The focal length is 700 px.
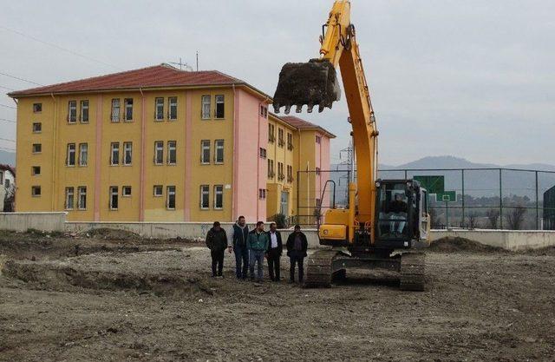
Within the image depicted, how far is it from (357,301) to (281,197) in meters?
38.7

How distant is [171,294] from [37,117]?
3574cm

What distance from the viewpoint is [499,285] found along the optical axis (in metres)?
18.6

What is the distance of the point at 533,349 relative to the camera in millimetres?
9758

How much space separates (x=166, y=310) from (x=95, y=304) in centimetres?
167

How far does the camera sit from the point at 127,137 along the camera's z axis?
152 feet

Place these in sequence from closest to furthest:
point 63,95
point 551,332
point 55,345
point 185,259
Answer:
point 55,345
point 551,332
point 185,259
point 63,95

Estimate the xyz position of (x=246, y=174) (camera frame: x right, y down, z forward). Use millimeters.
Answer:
(-2025, -399, 45844)

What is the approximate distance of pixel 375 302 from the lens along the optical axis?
48.4 feet

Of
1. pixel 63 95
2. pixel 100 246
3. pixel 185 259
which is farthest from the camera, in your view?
pixel 63 95

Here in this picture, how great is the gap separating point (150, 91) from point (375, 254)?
30965mm

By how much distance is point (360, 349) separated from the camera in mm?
9531

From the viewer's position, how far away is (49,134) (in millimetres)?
47719

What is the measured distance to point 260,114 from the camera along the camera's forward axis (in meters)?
48.4

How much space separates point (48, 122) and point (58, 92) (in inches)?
88.9

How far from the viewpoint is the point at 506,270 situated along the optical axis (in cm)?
2322

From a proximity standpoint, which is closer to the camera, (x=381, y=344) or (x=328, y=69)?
(x=381, y=344)

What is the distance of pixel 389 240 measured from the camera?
57.0 ft

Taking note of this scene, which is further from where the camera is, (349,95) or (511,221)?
(511,221)

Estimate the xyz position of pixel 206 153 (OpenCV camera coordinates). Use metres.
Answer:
(-4.57, -1.80, 45.12)

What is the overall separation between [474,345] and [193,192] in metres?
35.8

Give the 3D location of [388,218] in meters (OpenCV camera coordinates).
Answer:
(2.78, 0.94, 17.52)

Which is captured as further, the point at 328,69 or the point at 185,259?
the point at 185,259
